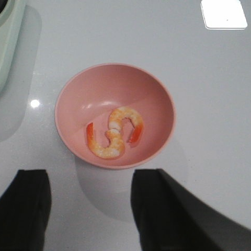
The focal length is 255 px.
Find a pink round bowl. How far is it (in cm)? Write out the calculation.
Pixel: (76, 89)
Opposite edges: (55, 116), (174, 116)
Size in the image = 174 − 55 = 119 px
Actual size ≈ 12.9 cm
Distance = focal length × actual size ÷ size in the image = 255 × 12.9 ÷ 119 = 27.6 cm
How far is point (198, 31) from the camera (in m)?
0.41
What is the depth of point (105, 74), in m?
0.32
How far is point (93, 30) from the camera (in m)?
0.43
